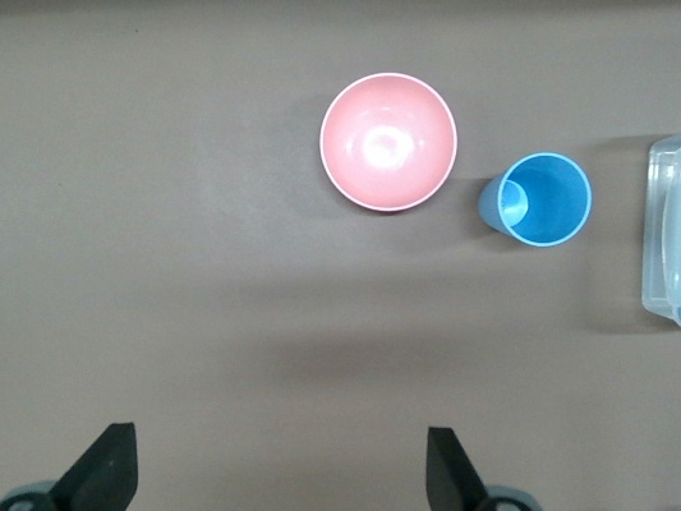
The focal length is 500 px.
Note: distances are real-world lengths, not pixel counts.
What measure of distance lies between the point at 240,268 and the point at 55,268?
210 millimetres

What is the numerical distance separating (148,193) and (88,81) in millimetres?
139

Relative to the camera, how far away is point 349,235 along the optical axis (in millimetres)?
545

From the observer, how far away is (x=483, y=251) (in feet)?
1.803

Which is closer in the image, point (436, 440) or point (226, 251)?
point (436, 440)

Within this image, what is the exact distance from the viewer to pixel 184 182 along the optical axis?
537 mm

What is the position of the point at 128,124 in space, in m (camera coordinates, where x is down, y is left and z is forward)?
(-0.144, 0.233, 0.532)

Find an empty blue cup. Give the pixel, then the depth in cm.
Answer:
(538,199), 51.9 cm

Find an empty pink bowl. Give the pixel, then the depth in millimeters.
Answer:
(390, 142), 525 millimeters

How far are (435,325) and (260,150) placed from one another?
27.2cm

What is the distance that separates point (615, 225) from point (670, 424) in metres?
0.234

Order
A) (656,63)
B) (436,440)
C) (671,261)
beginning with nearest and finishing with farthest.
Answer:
(436,440), (671,261), (656,63)

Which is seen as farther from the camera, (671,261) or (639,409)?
(639,409)

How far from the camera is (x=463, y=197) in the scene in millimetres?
545

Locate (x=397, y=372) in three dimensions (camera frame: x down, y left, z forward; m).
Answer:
(0.131, -0.064, 0.555)

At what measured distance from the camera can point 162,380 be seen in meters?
0.549

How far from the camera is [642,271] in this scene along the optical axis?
55.5 centimetres

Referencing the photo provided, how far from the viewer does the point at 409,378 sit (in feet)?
1.823

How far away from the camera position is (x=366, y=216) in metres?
0.544
